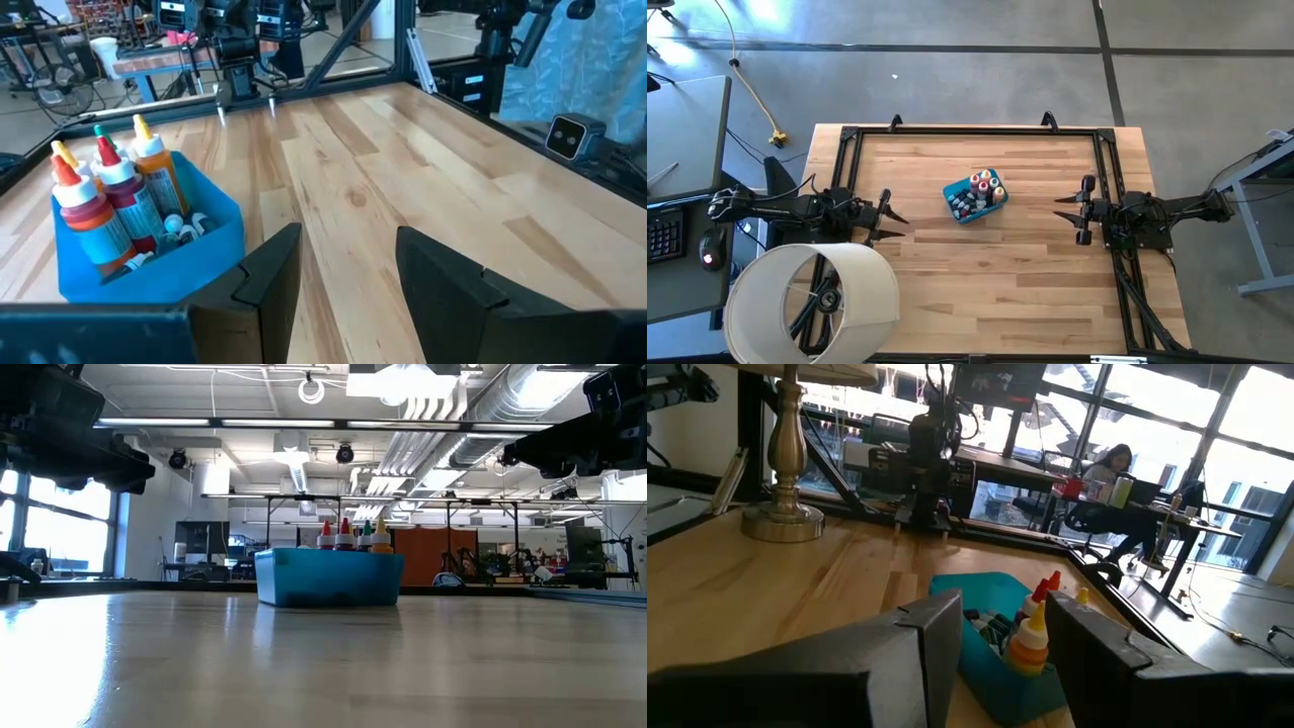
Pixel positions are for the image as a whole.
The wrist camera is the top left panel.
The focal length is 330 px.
Query: Q: how far are the fingertips from the bottles at (125, 198)?
Result: roughly 0.261 m
